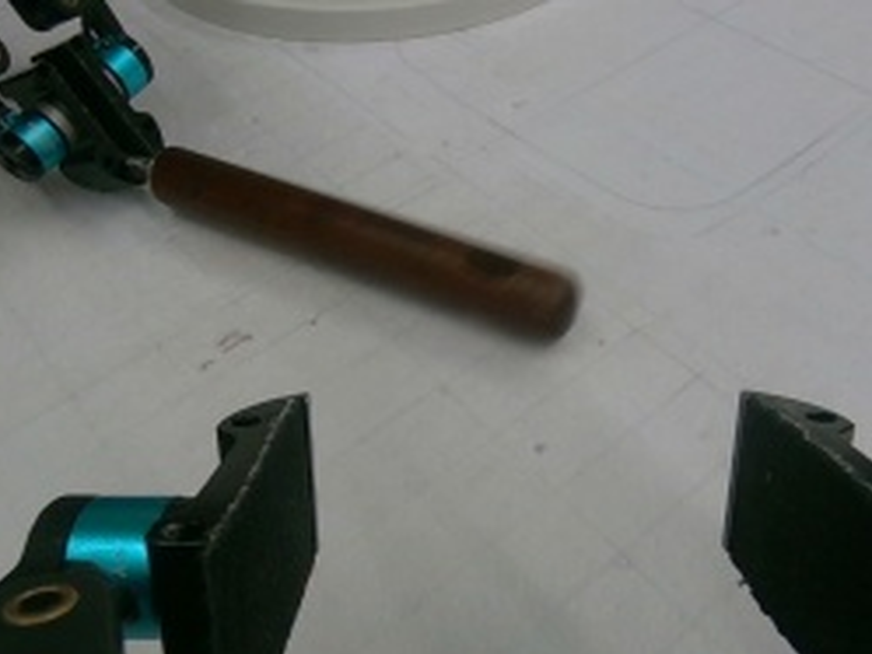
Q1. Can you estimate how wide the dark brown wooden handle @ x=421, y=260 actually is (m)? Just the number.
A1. 0.015

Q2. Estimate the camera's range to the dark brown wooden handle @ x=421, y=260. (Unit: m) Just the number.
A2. 0.187

